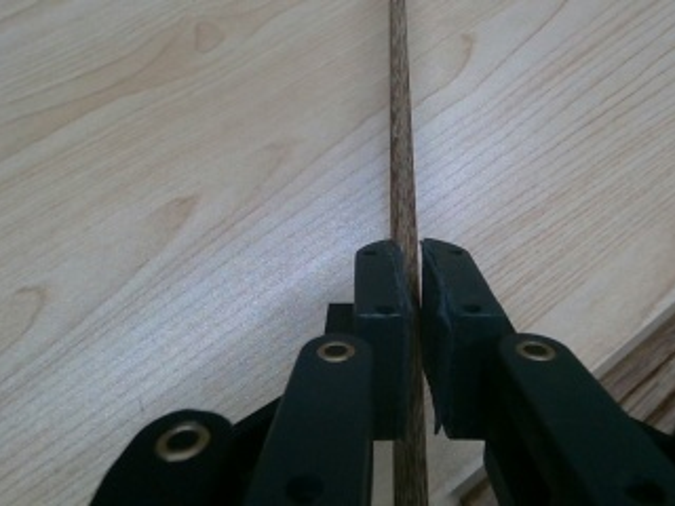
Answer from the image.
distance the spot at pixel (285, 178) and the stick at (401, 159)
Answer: 0.038 meters
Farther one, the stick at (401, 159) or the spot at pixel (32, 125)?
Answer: The spot at pixel (32, 125)
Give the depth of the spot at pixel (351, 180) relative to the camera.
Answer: 0.148 meters
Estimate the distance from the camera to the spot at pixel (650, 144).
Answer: 0.148 meters
